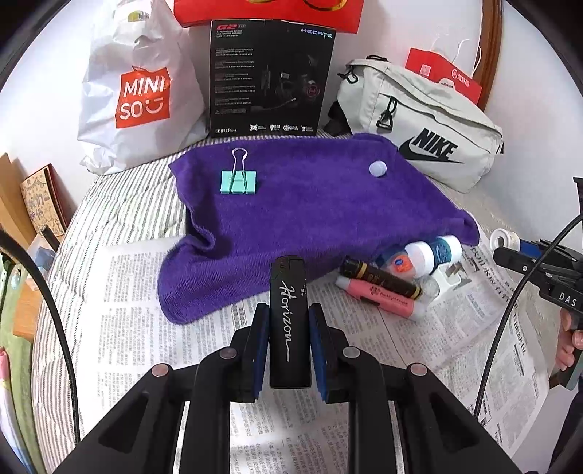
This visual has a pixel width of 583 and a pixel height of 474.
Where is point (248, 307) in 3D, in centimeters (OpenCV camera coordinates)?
(-3.2, 4.3, 17.3)

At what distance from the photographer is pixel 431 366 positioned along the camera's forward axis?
14.4cm

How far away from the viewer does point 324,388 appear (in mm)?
66

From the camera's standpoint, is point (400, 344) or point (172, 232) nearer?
point (400, 344)

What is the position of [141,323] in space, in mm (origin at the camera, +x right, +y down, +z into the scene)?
(-119, 57, 148)

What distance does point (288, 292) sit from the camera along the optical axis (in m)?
0.122

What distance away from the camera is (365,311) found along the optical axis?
180mm

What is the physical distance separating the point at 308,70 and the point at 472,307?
0.432 metres

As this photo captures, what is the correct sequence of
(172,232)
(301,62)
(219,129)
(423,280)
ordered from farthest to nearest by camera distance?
1. (219,129)
2. (301,62)
3. (172,232)
4. (423,280)

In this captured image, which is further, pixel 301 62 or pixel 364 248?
pixel 301 62

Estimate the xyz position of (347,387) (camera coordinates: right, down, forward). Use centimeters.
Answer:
(2.0, 4.4, 6.2)

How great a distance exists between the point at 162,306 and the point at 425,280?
23.3 cm

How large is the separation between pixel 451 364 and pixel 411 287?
85mm

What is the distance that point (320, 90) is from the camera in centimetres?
32.9

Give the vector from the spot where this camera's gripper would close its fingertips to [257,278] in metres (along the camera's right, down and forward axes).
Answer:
(-0.023, -0.016, 0.038)

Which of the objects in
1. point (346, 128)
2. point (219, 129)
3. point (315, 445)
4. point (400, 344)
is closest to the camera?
point (315, 445)

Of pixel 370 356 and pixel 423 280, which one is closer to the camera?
pixel 370 356

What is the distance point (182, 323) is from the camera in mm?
153

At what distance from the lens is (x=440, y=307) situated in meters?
0.186

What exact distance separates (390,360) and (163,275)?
0.186m

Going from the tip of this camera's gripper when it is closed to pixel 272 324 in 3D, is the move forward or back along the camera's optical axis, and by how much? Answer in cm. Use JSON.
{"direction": "back", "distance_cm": 1.9}

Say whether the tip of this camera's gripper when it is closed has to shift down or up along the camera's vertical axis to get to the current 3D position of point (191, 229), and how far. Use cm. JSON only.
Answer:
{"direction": "up", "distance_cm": 5.5}

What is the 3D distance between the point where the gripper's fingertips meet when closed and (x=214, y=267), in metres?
0.060

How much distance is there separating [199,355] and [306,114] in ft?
1.370

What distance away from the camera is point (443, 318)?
0.177 metres

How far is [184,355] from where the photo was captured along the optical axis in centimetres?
14.0
